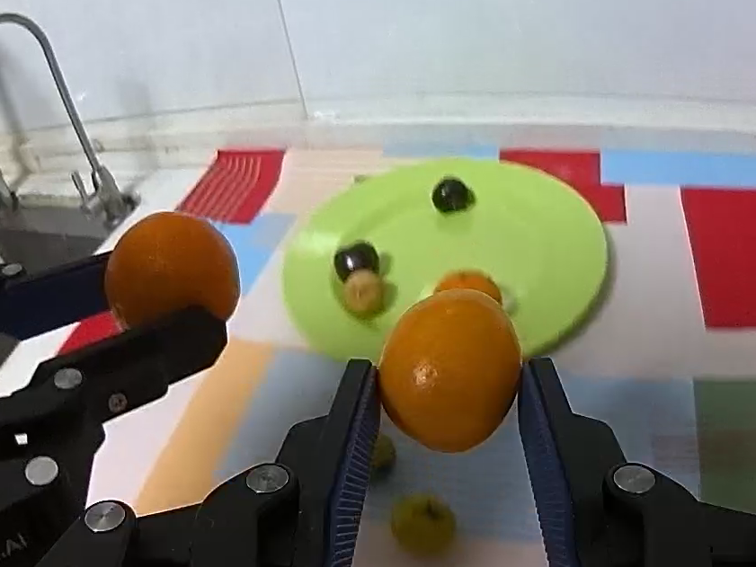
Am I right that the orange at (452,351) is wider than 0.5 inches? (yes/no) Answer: Yes
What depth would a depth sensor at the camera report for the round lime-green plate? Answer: Somewhere near 15.5 inches.
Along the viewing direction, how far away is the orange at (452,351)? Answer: It's roughly 4.3 inches from the lens.
